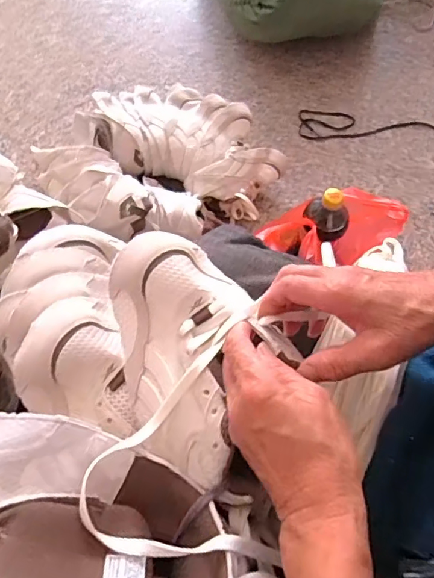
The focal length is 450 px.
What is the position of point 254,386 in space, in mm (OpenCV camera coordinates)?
(24, 59, 302)

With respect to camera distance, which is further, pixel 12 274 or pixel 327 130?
pixel 327 130

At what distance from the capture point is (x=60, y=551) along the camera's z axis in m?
0.314

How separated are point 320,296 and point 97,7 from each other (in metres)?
1.216

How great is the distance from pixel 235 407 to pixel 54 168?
668mm

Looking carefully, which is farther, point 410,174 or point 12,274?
point 410,174

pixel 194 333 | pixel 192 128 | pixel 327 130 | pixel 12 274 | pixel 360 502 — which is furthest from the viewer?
pixel 327 130

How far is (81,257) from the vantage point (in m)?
0.449

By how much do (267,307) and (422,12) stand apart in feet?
3.926

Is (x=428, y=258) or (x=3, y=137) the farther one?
(x=3, y=137)

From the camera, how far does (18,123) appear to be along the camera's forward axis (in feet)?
3.413

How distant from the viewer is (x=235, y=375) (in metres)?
0.319

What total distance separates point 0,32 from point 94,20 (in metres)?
0.248

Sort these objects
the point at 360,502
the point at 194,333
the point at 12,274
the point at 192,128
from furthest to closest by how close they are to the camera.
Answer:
1. the point at 192,128
2. the point at 12,274
3. the point at 194,333
4. the point at 360,502

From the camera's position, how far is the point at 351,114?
100.9 cm

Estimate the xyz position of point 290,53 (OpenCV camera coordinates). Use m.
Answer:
(0.188, -0.605, 1.071)

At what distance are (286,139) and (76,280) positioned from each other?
28.02 inches

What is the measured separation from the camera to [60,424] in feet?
1.094

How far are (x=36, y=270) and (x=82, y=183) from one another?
15.84 inches

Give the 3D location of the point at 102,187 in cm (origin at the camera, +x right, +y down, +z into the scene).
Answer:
(-19.8, -18.0, 79.0)

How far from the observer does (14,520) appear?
30.7 centimetres

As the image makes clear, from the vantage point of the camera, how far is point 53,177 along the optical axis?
0.825 meters

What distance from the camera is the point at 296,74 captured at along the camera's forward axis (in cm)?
105.2
